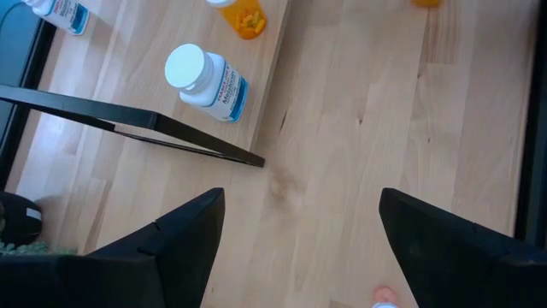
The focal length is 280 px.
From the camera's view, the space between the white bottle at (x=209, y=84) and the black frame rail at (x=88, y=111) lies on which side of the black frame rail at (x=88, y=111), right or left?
Right
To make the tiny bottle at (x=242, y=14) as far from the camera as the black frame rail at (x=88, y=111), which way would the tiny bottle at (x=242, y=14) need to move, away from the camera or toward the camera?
Toward the camera
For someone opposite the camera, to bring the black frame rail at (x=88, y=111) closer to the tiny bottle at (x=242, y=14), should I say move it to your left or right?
Left
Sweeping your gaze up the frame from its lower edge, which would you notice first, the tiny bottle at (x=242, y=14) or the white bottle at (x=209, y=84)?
The white bottle
